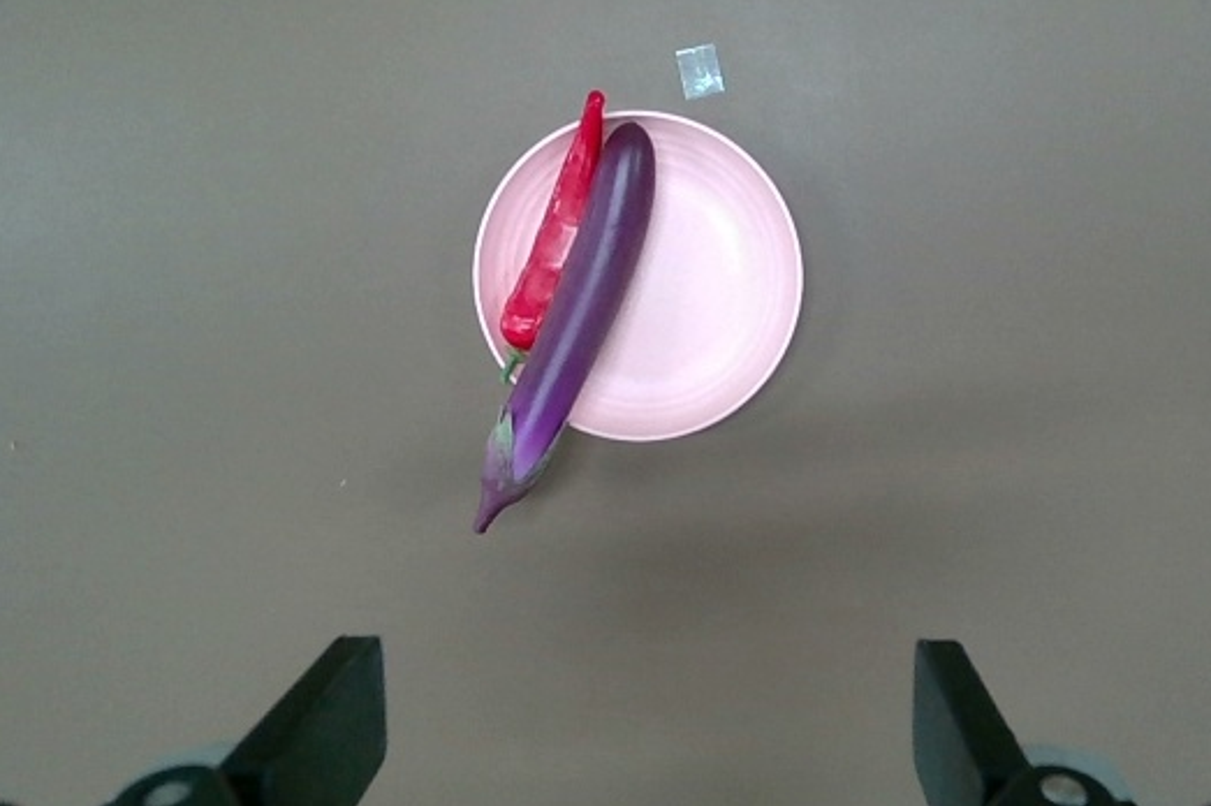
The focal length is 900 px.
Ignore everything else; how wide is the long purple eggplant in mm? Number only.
34
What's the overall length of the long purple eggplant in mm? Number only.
235
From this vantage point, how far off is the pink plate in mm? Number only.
553
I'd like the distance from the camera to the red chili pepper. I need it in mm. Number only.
534
